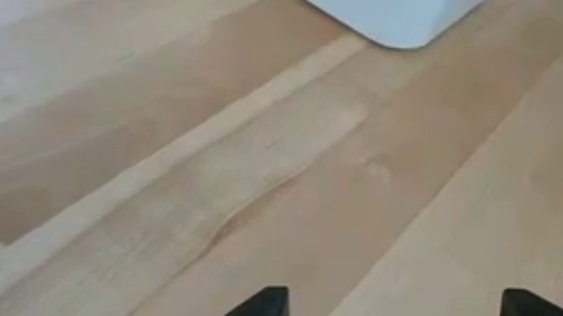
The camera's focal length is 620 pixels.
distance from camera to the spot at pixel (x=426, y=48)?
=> Close to 335 mm.
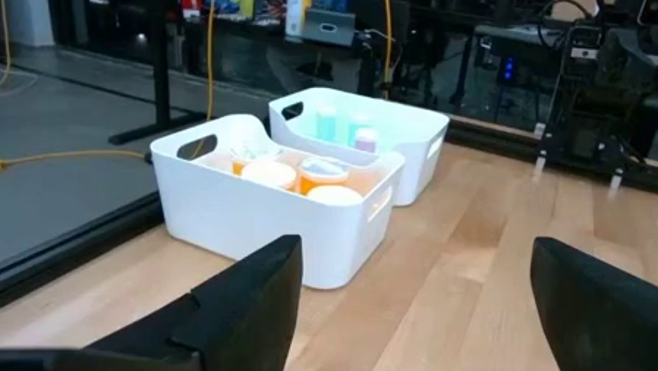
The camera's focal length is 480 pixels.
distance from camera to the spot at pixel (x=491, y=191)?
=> Close to 582 mm.
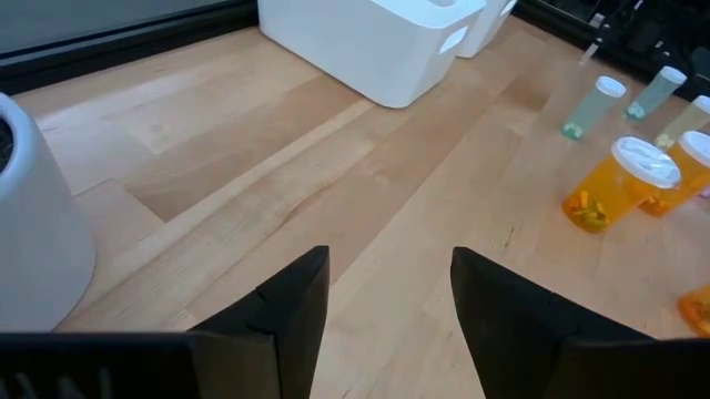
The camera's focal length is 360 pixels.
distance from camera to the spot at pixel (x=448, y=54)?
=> Close to 338 mm.
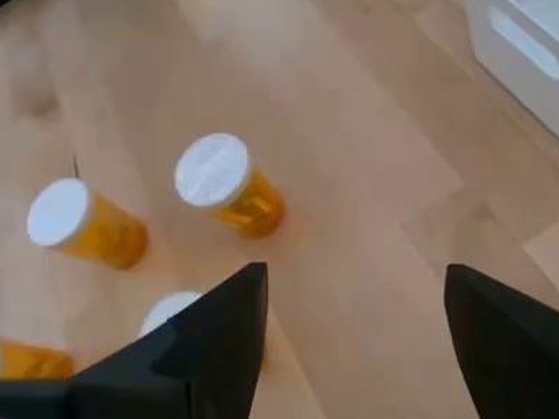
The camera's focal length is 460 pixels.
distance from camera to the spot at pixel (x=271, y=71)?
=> Close to 384 mm.
